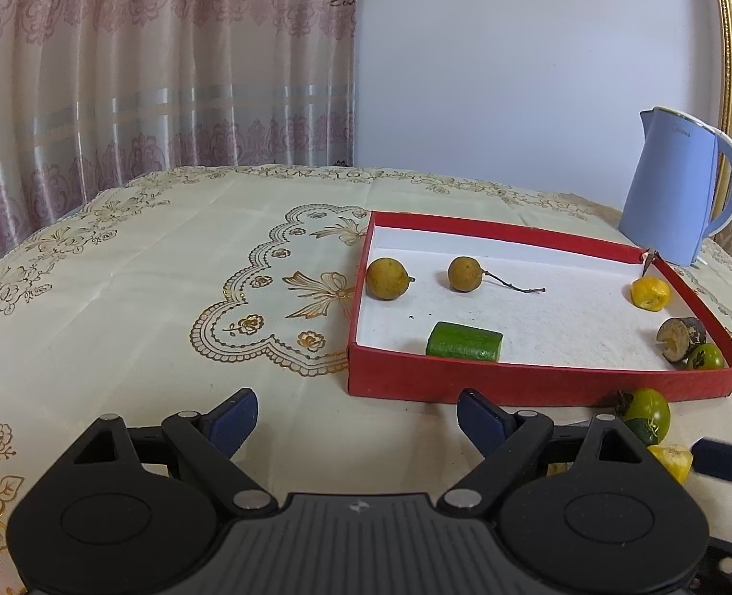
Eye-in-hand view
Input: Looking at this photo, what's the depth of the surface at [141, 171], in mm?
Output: 717 millimetres
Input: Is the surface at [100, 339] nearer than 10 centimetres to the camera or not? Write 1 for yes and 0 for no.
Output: 0
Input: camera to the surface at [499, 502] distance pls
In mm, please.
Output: 60 millimetres
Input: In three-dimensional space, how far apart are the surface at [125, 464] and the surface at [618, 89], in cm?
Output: 130 centimetres
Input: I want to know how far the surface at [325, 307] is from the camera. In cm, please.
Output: 25 centimetres
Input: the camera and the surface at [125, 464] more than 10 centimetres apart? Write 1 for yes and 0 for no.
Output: 0
